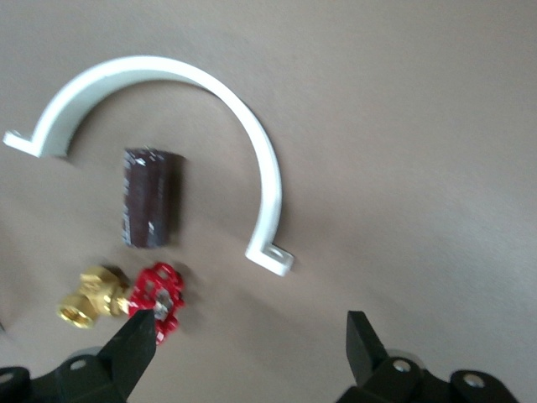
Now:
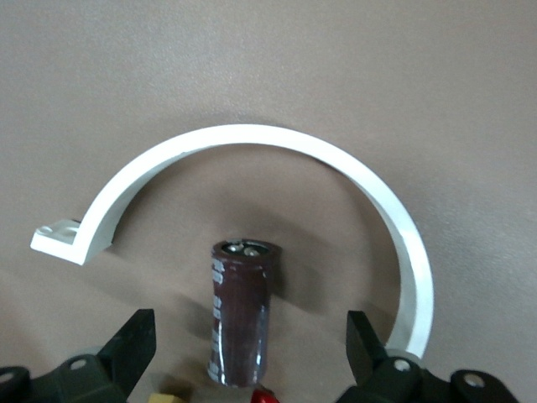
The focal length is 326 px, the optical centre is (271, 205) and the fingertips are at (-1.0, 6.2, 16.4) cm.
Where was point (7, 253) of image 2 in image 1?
out of view
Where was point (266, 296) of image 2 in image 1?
[161, 181]
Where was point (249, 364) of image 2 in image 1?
[148, 231]
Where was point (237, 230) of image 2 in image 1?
[155, 145]
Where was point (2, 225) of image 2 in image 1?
out of view
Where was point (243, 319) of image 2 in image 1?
[144, 196]
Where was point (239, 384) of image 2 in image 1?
[140, 245]
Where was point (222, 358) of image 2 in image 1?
[129, 226]
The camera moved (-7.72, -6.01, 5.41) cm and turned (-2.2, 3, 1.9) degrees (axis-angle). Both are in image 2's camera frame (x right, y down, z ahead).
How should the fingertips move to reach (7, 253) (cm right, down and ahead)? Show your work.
Same point in image 1: out of view, so can't triangulate
Depth by eye ≈ 17.2 cm
Right of the camera = (x - centre x) × depth / focal length = (7 - 271) × 17.2 / 326 = -13.9 cm
Down from the camera = (y - centre y) × depth / focal length = (253 - 205) × 17.2 / 326 = 2.5 cm
Offset = (right, down, depth) - fingertips = (-13.9, 2.5, 17.2) - (-1.0, 6.2, 16.4) = (-12.9, -3.7, 0.8) cm
Would the fingertips close on that exact spot? no
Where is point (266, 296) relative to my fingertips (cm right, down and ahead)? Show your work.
Same point in image 1: (161, 181)
Lens distortion: small
With the camera's turn undone = (161, 181) rotated by (2.2, -3, -1.9) degrees = (140, 172)
Disparity in x = 140 - 266 = -126 px
Pixels from centre = 140 - 271 = -131 px
Depth = (focal length × move right - pixels from centre × move ahead) / disparity = (326 × (-7.72) - (-131) × 5.41) / (-126) = (-2516.72 - (-708.71)) / (-126) = -1808.01 / (-126) = 14.3 cm
Right of the camera = (x - centre x) × depth / focal length = (266 - 271) × 14.3 / 326 = -0.2 cm
Down from the camera = (y - centre y) × depth / focal length = (296 - 205) × 14.3 / 326 = 4.0 cm
Offset = (right, down, depth) - fingertips = (-0.2, 4.0, 14.3) - (-1.0, 6.2, 16.4) = (0.8, -2.2, -2.1) cm
Would the fingertips close on that exact spot? no
